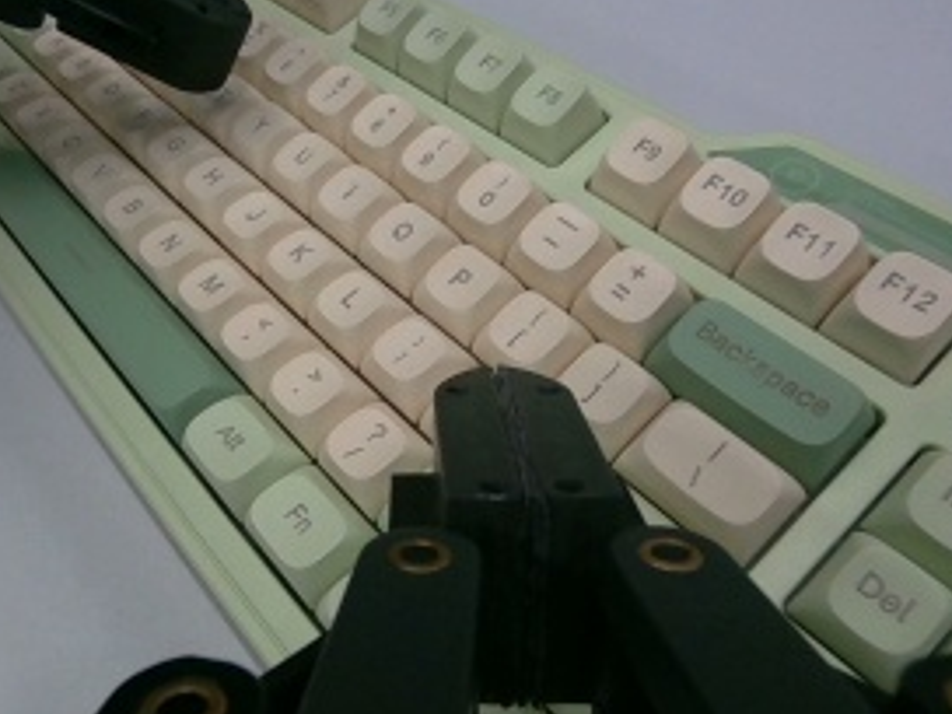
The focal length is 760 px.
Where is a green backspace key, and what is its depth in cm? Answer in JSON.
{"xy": [761, 390], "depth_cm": 12.9}
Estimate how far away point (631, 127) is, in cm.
16.1
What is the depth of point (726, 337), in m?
0.135
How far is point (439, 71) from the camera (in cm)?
18.7
